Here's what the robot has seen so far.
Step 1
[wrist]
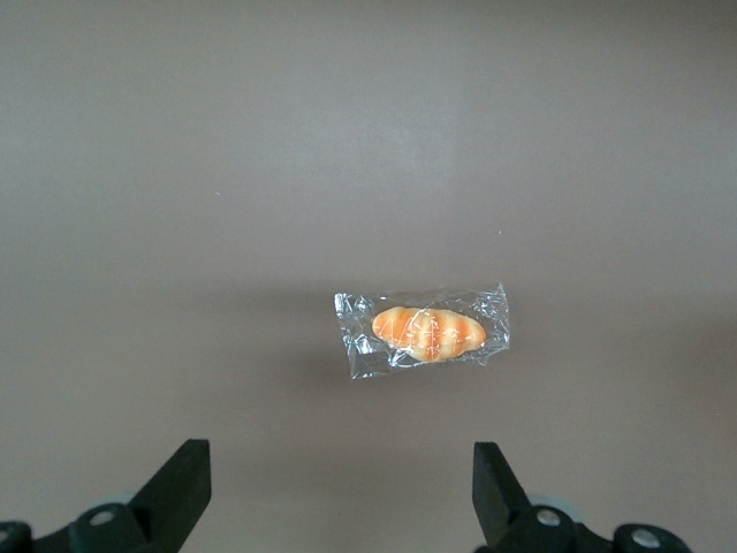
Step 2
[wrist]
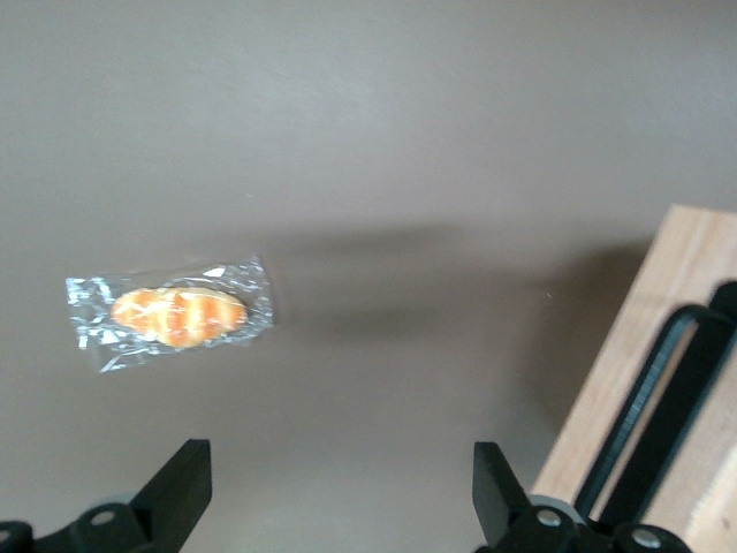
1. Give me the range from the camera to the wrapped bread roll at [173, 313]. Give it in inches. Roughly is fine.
18 inches
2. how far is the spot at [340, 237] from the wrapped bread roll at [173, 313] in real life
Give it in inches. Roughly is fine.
7 inches
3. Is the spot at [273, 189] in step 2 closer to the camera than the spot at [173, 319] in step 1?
yep
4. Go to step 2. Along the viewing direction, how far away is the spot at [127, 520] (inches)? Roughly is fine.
4 inches
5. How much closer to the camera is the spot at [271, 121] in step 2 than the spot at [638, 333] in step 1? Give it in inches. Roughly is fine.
4 inches
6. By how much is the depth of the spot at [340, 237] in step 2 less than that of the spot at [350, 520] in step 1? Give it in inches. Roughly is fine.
4 inches
